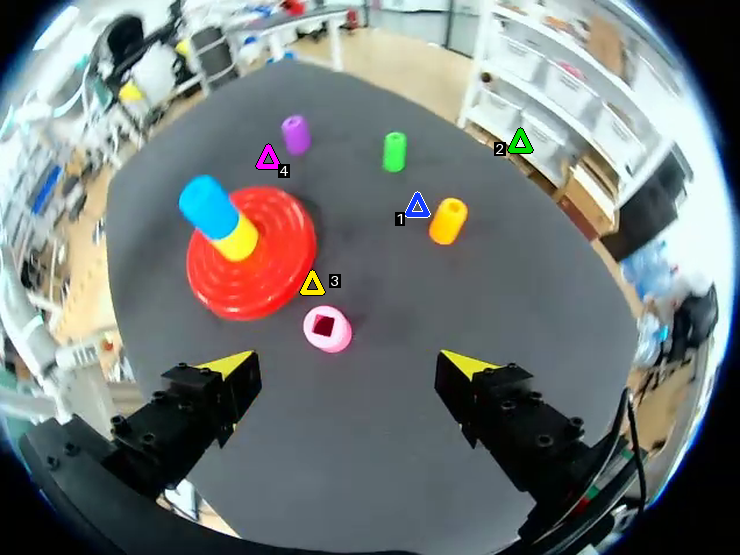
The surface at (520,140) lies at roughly 1.29 metres from the camera.
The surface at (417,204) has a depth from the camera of 0.31 metres.
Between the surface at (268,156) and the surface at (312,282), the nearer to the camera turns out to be the surface at (312,282).
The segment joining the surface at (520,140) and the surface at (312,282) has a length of 1.79 metres.
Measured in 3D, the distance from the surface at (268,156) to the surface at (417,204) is 0.25 metres.
